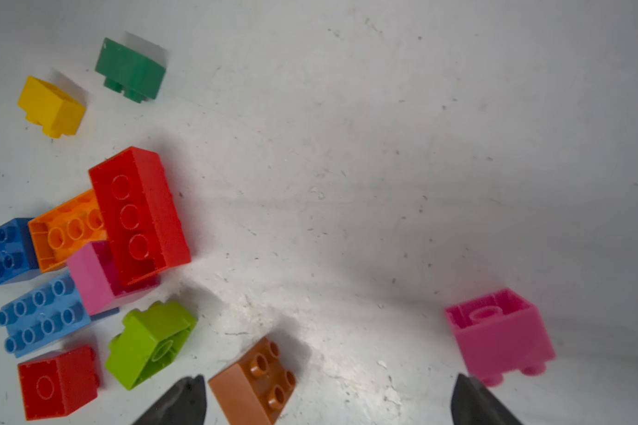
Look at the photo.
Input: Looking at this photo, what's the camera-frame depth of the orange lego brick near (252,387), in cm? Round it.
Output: Depth: 14 centimeters.
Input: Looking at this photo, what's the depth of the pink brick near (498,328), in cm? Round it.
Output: Depth: 12 centimeters.
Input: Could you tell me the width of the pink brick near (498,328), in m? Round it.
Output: I'd estimate 0.03 meters.
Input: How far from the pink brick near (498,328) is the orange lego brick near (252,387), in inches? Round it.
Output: Just about 4 inches.
